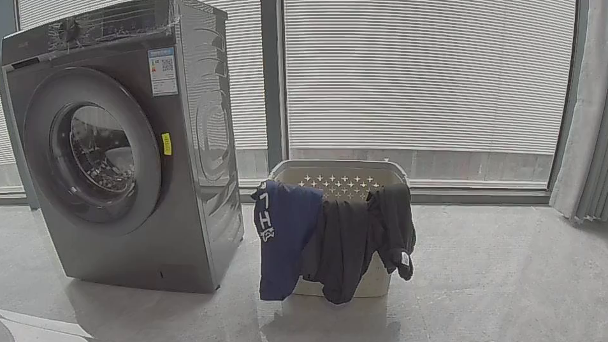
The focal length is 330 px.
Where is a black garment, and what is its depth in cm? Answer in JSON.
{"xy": [392, 223], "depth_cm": 79.4}
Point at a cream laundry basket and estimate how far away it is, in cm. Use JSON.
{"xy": [340, 179], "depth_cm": 106.6}
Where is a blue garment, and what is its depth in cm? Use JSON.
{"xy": [285, 209], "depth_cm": 82.0}
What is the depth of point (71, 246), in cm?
95.4
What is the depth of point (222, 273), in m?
1.057
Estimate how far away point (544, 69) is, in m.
1.353
